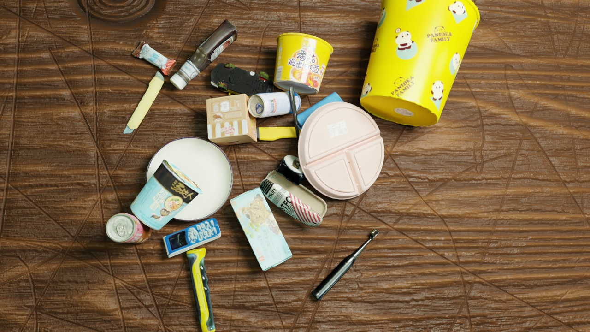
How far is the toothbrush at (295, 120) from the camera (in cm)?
98.5
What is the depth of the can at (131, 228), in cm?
87.7
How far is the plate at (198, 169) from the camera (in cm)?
96.3
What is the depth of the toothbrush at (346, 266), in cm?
97.1
